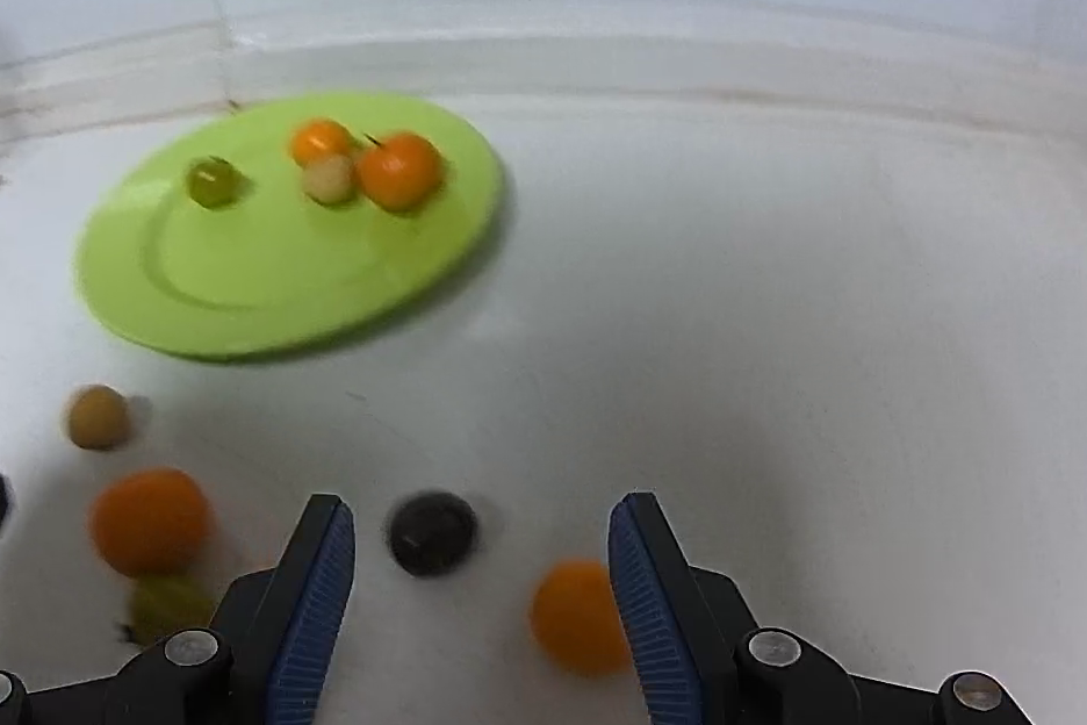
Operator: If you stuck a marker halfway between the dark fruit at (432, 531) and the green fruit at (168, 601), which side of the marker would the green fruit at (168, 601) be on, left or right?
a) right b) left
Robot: b
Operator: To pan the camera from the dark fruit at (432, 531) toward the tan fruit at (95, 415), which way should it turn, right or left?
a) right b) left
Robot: b
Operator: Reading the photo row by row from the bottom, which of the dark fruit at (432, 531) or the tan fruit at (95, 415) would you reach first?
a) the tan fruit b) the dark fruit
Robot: b
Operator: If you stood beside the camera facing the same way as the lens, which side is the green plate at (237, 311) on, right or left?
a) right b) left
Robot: b
